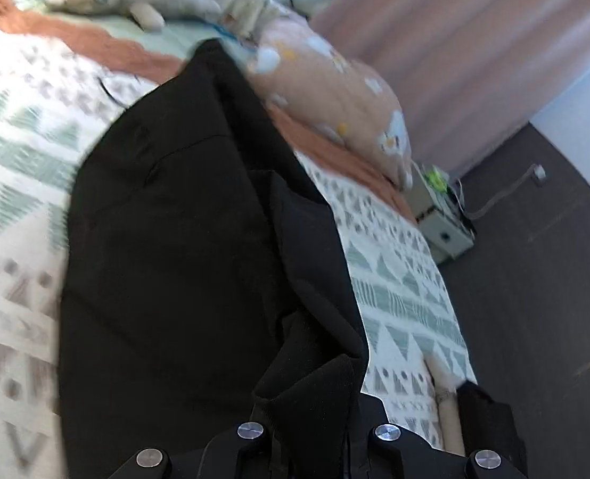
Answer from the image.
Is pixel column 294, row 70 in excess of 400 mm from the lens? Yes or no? Yes
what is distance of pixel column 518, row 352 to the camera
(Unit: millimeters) 1237 mm, roughly.
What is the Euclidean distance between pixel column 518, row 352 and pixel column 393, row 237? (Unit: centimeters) Around 105.7 cm.
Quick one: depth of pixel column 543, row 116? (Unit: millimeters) It's about 1536 mm away.
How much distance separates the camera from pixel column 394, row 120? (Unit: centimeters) The depth is 102.0 cm.
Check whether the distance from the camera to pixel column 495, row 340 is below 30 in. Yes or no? No
